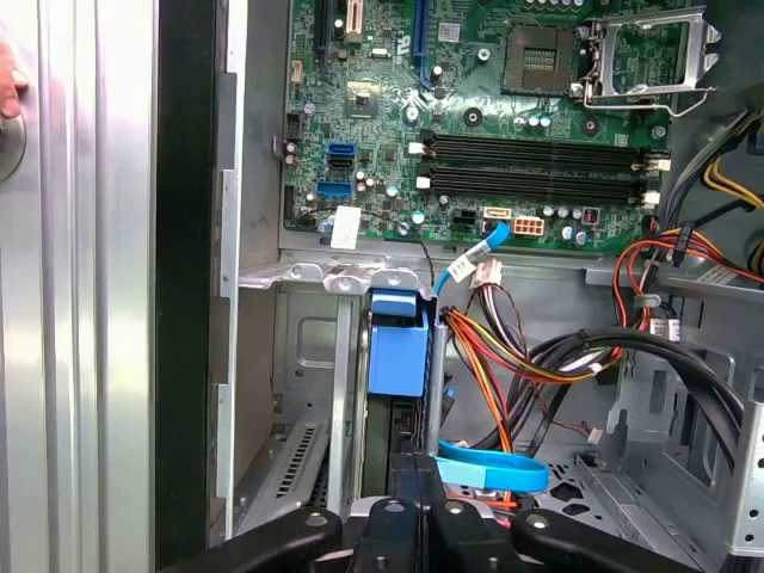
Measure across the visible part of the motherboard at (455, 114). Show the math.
True span ~ 24.3 cm
Opposite edges: (286, 103), (667, 128)
Span in pixels = sqrt((667 - 286)**2 + (128 - 103)**2) = 382 px
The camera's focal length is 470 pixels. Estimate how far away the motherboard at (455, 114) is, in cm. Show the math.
Depth = focal length * true span / span in pixels = 470 * 24.3 / 382 = 29.9 cm
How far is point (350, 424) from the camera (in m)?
0.187
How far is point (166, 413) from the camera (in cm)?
16.7
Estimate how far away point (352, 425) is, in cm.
18.8
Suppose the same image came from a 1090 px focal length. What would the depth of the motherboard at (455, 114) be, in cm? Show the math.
Depth = focal length * true span / span in pixels = 1090 * 24.3 / 382 = 69.3 cm
